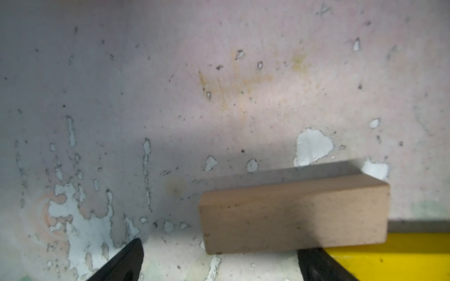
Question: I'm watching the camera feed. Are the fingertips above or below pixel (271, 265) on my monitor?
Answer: Above

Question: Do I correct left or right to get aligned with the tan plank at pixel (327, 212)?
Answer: Right

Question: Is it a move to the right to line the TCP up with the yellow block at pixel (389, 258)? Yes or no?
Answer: Yes

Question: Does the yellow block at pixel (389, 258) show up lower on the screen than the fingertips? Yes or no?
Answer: Yes

